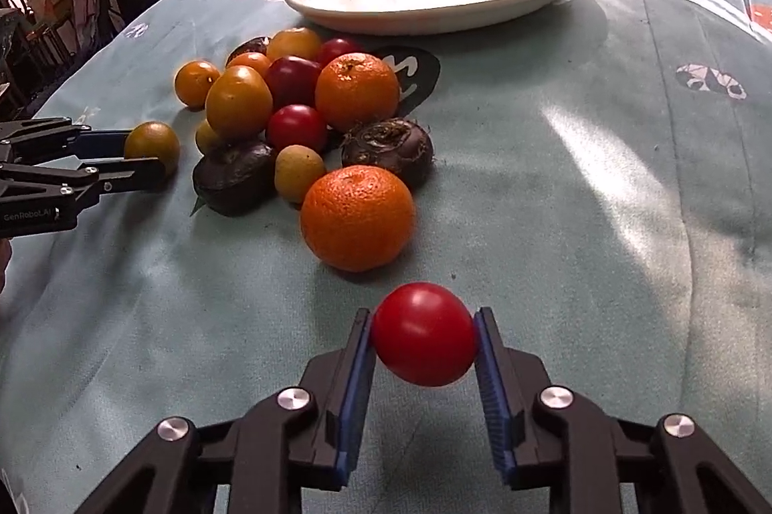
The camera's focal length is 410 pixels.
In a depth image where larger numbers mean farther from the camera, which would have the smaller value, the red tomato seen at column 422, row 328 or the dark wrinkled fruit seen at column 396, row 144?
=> the red tomato
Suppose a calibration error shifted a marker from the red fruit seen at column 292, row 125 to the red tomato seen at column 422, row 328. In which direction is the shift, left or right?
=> right
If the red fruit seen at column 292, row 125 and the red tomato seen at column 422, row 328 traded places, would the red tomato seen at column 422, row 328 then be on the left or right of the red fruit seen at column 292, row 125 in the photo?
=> left
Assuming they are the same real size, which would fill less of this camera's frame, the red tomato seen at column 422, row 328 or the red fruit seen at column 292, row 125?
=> the red fruit
